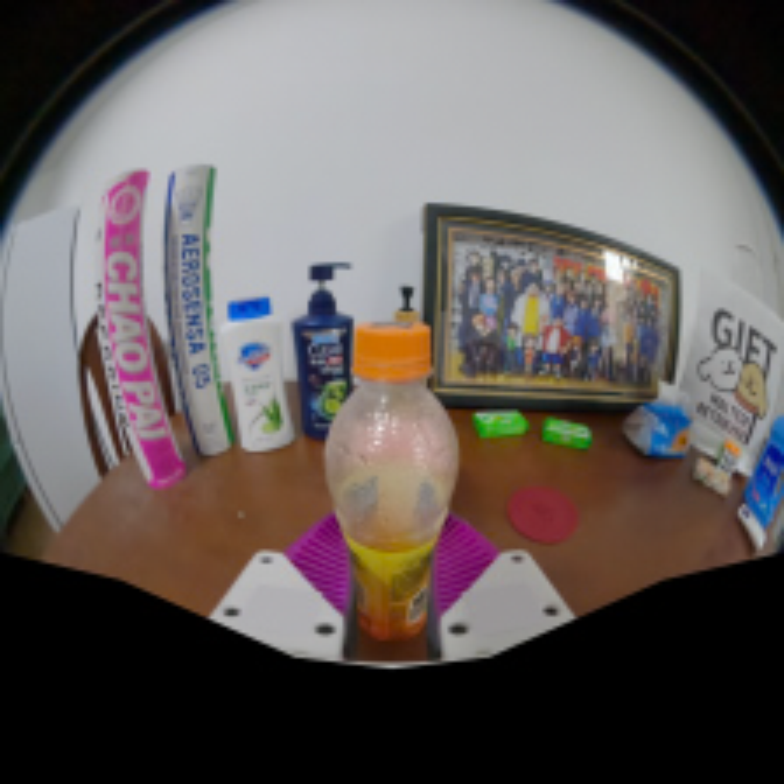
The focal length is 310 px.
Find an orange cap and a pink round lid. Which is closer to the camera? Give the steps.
Orange cap: at (393, 348), depth ≈ 8.7 cm
Pink round lid: at (544, 512), depth ≈ 29.7 cm
Compare the depths: 8.7 < 29.7
Closer: orange cap
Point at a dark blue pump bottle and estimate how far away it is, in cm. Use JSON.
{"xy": [323, 351], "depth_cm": 38.2}
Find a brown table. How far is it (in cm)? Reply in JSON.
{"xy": [211, 519], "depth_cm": 26.8}
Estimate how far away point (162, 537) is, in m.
0.226
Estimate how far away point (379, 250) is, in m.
0.529
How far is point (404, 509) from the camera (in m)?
0.090
